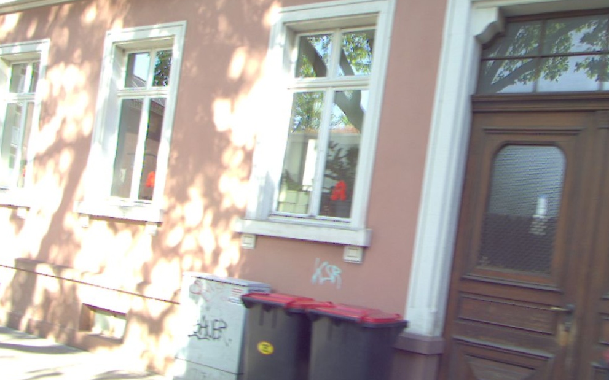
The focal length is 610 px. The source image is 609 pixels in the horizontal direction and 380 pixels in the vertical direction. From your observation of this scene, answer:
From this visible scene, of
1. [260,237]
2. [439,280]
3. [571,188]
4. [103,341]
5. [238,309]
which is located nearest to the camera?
[571,188]

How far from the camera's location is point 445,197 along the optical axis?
4835 mm

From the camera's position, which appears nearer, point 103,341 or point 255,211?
point 255,211

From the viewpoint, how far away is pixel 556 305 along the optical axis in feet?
14.3

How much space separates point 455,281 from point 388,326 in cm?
94

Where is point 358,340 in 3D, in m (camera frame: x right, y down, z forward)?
(0.37, 0.99, 4.06)

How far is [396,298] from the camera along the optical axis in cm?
490

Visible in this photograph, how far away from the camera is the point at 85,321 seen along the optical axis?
23.4ft

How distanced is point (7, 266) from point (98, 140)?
6.98 feet

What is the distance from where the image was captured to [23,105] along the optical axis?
28.9 feet

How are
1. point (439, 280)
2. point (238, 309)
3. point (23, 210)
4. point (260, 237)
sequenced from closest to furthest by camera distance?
point (439, 280), point (238, 309), point (260, 237), point (23, 210)

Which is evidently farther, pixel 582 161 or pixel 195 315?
pixel 195 315

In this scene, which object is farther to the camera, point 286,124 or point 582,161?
point 286,124

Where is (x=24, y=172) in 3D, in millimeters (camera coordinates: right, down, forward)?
(-3794, -197, 8665)

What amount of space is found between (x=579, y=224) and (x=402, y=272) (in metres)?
1.40

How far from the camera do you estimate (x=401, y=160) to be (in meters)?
5.09

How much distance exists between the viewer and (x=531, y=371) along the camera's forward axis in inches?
173

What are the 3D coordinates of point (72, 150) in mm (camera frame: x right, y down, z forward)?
(-2811, -439, 7749)

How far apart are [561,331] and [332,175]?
103 inches

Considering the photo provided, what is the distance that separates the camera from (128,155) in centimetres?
783

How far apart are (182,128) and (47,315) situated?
286 centimetres

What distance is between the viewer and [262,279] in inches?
225

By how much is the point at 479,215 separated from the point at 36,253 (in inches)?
223
